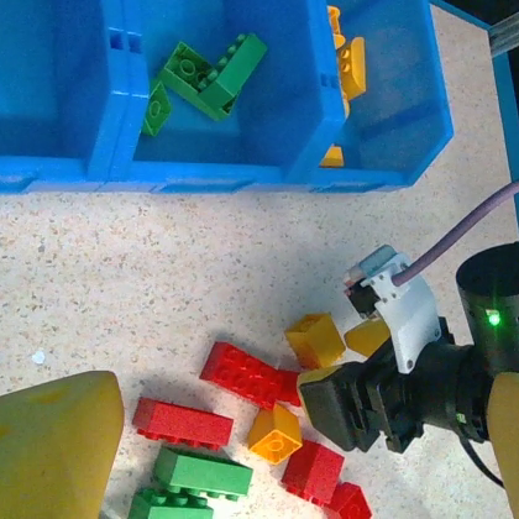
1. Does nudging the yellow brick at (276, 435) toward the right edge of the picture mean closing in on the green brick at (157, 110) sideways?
no
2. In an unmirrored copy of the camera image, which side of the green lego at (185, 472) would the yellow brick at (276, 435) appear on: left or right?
right
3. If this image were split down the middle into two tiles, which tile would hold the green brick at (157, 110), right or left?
left
